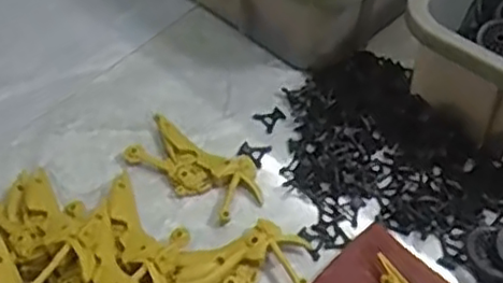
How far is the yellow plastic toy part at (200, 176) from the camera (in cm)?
49.2
